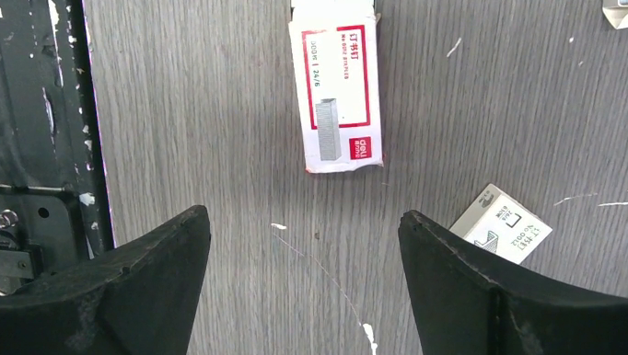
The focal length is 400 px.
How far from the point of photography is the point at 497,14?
174 millimetres

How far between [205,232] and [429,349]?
0.278 ft

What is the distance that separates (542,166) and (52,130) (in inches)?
9.90

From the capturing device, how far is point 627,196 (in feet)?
0.641

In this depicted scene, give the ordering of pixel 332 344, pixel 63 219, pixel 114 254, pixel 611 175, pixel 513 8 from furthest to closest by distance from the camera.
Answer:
pixel 332 344
pixel 63 219
pixel 611 175
pixel 513 8
pixel 114 254

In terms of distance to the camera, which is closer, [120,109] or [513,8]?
[513,8]

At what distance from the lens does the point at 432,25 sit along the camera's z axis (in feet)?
0.582

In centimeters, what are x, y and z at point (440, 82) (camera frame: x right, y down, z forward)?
(5.9, -4.4, 18.5)

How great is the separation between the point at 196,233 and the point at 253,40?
0.324ft

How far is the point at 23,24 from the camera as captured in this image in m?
0.190

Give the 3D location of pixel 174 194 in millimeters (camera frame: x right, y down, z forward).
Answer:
(-75, 9, 215)

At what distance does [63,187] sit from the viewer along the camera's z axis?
0.714 feet

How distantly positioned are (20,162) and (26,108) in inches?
1.23

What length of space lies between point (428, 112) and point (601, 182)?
93 mm

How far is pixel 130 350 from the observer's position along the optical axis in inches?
3.34

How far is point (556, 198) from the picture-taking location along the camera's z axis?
7.82 inches

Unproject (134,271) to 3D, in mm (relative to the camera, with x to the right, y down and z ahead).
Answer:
(-39, 21, 87)

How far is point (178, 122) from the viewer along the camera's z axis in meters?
0.202

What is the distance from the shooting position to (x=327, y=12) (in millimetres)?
164

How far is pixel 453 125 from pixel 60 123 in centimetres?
20.1

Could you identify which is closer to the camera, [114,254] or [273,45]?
[114,254]

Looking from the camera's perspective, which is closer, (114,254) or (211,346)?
(114,254)

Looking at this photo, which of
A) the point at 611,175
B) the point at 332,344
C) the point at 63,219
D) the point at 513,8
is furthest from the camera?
the point at 332,344
